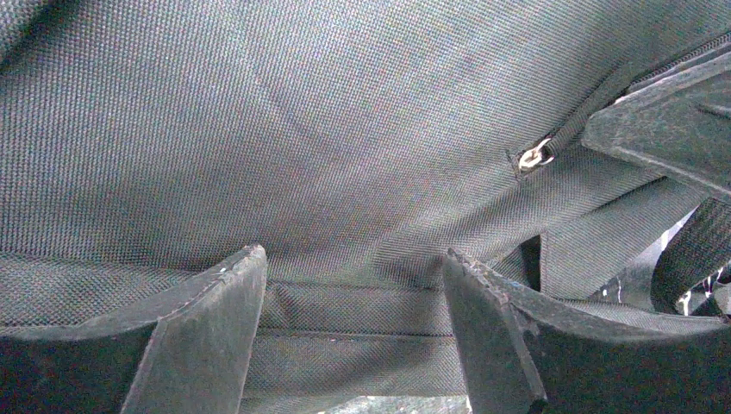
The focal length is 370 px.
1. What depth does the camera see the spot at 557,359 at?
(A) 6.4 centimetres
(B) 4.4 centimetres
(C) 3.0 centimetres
A
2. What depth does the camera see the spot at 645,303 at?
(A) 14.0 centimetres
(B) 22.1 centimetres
B
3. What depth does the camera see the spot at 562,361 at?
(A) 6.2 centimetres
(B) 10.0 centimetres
A
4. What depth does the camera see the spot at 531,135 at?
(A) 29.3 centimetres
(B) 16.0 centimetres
B
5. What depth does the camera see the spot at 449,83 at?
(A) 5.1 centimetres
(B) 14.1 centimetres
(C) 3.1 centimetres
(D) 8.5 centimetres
B
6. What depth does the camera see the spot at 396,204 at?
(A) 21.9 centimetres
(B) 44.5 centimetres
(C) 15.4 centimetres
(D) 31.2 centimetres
C
